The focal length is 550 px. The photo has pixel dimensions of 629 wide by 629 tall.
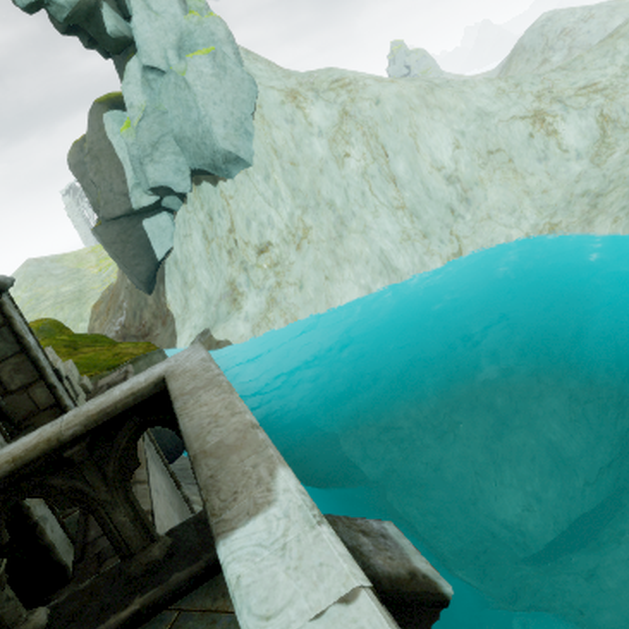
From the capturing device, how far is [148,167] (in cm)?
2933

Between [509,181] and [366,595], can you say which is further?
[509,181]

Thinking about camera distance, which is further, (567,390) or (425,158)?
(425,158)

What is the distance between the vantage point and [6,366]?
24.7 ft

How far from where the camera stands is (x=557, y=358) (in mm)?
22156

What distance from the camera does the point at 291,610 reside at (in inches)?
62.9

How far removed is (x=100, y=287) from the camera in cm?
4714

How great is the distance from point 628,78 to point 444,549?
21.3 m

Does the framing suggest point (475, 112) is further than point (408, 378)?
Yes

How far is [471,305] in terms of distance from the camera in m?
25.1

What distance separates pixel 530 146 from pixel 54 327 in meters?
21.6

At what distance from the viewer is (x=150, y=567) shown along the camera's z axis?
4294 mm

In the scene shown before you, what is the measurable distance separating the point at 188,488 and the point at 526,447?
1320cm

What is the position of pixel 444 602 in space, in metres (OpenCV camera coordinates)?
(0.89, 1.96, 4.00)

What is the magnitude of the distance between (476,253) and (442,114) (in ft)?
24.4

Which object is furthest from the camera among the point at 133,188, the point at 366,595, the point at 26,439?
the point at 133,188

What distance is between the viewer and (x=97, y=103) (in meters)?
30.1

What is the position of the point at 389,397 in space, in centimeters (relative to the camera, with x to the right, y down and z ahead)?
(327, 359, 2489)

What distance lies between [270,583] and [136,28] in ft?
101

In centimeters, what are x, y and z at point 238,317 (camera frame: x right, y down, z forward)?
(-399, 3, 2833)

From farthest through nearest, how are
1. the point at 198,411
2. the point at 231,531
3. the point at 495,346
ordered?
the point at 495,346, the point at 198,411, the point at 231,531

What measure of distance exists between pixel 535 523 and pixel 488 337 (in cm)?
739

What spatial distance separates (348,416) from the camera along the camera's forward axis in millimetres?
25127
